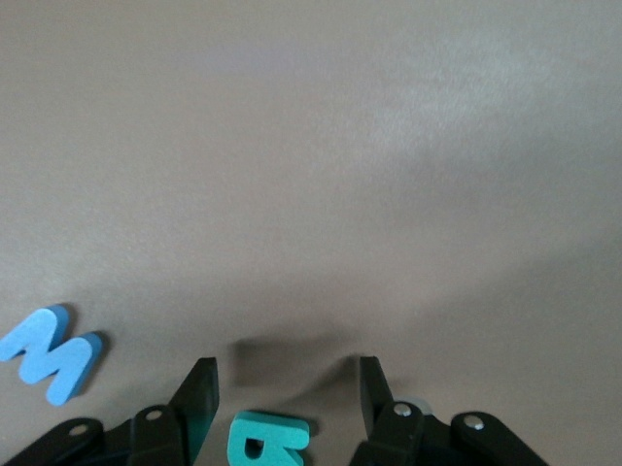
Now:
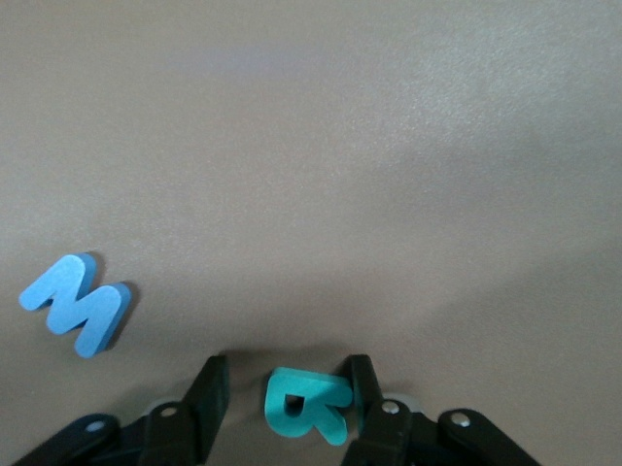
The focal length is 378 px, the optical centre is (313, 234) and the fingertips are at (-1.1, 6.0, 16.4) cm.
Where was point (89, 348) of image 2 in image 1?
[61, 396]
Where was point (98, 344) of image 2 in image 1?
[69, 392]
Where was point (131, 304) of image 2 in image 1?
[102, 353]
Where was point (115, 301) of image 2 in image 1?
[86, 351]
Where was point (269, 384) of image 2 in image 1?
[231, 429]
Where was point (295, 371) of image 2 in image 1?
[255, 416]
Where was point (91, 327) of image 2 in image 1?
[63, 376]
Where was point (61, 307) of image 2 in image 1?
[33, 358]
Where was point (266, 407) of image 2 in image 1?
[228, 450]
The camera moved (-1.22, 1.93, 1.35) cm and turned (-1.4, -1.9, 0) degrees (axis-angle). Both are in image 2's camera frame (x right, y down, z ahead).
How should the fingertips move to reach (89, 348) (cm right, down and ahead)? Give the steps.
Match in image 1: (61, 396)
Lens distortion: small
Without the rotation = (61, 396) rotated by (1.4, 1.9, 0) degrees = (81, 382)
Parallax in y = 382 - 348 = 34 px
Pixels from centre = 382 - 234 = 148 px
Depth = (focal length * move down - pixels from centre * move ahead) / parallax = (378 * 1.93 - 148 * 1.35) / 34 = (729.54 - 199.8) / 34 = 529.74 / 34 = 15.6 cm
Right of the camera ≈ -9.4 cm
Down from the camera ≈ 4.8 cm
Offset = (right, down, depth) - fingertips = (-9.4, 4.8, 15.6) - (-1.1, 6.0, 16.4) = (-8.3, -1.2, -0.8) cm
Is that point where the fingertips would close? no
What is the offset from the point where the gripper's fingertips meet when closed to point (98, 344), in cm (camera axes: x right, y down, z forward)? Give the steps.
Match in image 1: (69, 392)
Lens distortion: small
Without the rotation = (69, 392) rotated by (1.4, 1.9, 0) degrees = (89, 378)
Parallax in y = 378 - 344 = 34 px
Pixels from centre = 378 - 234 = 144 px
Depth = (focal length * move down - pixels from centre * move ahead) / parallax = (378 * 1.93 - 144 * 1.35) / 34 = (729.54 - 194.4) / 34 = 535.14 / 34 = 15.7 cm
Right of the camera = (x - centre x) * depth / focal length = (98 - 313) * 15.7 / 378 = -8.9 cm
Down from the camera = (y - centre y) * depth / focal length = (344 - 234) * 15.7 / 378 = 4.6 cm
Offset = (right, down, depth) - fingertips = (-8.9, 4.6, 15.7) - (-1.1, 6.0, 16.4) = (-7.8, -1.4, -0.7) cm
Is that point where the fingertips would close? no
